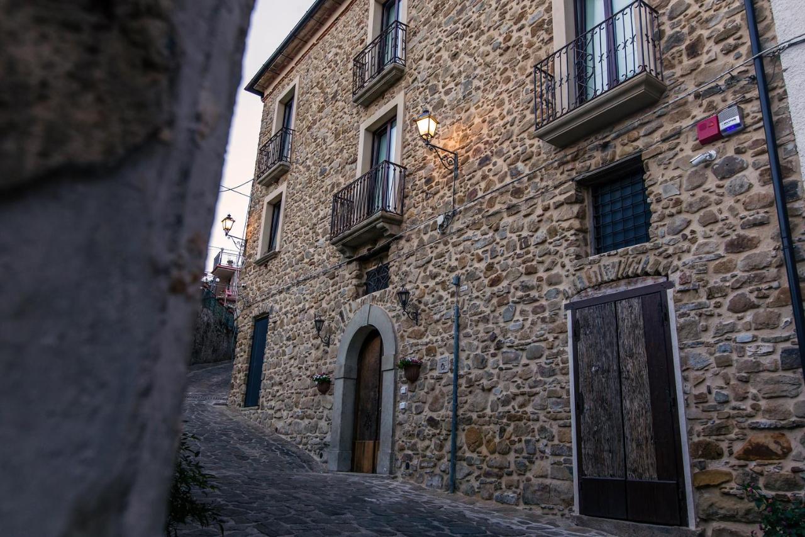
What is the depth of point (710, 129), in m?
5.105
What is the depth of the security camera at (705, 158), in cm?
512.9
